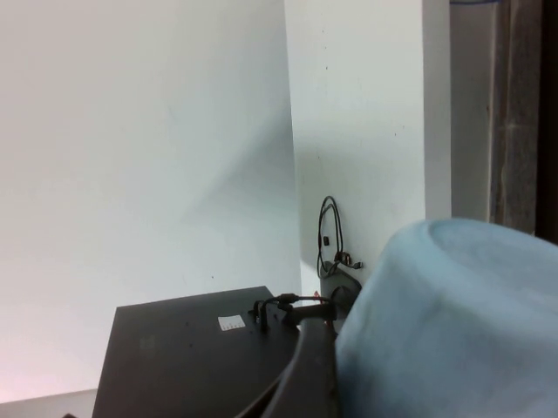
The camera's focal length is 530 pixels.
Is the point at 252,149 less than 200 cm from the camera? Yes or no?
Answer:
Yes.
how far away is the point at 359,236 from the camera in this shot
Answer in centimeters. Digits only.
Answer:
83.6
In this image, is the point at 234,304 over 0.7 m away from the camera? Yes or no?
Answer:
Yes.
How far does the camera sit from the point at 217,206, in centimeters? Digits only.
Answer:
135.7
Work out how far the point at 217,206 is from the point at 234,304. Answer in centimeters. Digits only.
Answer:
36.7
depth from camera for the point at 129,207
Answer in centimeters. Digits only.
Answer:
130.8
